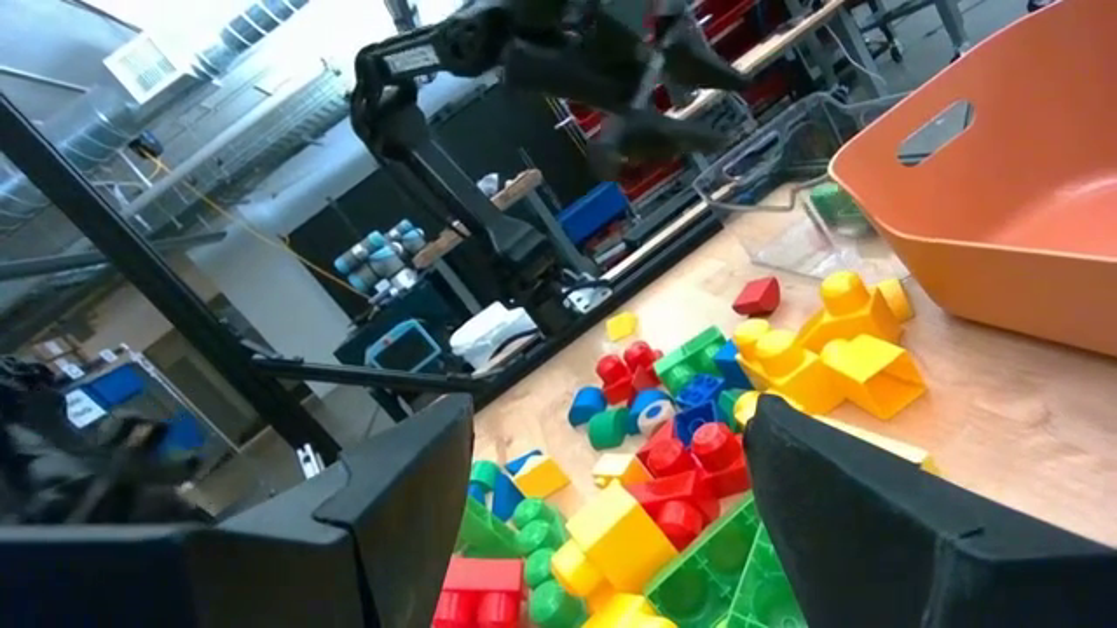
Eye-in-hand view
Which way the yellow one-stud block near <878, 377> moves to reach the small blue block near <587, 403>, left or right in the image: left.
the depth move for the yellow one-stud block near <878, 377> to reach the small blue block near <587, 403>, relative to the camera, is farther
